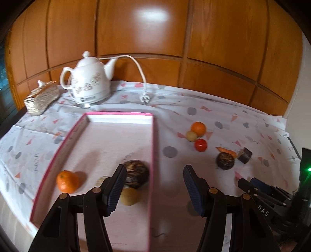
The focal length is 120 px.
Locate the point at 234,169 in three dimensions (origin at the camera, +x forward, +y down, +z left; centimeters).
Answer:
(21.7, 7.8, -18.1)

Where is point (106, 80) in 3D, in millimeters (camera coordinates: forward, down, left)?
(365, -193, 168)

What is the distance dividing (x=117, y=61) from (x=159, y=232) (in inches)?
22.12

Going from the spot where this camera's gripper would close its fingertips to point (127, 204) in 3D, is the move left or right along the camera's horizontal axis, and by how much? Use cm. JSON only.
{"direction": "left", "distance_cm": 3.8}

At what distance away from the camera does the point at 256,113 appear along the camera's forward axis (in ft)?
1.444

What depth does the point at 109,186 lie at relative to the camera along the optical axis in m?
0.080

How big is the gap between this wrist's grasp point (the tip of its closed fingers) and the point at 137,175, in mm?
52

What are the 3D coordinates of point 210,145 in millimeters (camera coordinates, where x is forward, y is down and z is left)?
(271, 25, -138)

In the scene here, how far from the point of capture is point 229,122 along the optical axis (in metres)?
0.353

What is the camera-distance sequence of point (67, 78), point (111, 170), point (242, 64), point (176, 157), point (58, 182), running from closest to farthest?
point (58, 182), point (111, 170), point (176, 157), point (242, 64), point (67, 78)

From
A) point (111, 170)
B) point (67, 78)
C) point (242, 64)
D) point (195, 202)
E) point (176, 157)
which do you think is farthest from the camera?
point (67, 78)

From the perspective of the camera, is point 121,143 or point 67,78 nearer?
point 121,143

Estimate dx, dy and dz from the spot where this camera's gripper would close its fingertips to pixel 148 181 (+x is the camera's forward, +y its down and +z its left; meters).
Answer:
(0.055, 0.042, 0.009)

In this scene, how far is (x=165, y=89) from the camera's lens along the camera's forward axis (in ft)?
1.469

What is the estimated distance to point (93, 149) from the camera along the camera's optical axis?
0.743ft

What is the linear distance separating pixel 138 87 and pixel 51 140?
1.205ft

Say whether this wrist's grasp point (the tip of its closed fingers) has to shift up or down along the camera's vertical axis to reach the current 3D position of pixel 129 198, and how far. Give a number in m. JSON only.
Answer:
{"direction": "down", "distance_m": 0.053}

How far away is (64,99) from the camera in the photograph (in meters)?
0.418

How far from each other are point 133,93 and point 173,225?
442mm

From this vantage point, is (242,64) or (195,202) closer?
(195,202)

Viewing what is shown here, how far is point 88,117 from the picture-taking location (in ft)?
0.950

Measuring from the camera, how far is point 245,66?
344mm

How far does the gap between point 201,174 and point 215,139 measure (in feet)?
0.417

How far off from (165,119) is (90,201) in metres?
0.280

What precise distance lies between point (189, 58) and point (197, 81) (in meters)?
0.107

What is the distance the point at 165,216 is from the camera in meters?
0.144

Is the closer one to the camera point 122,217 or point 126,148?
point 122,217
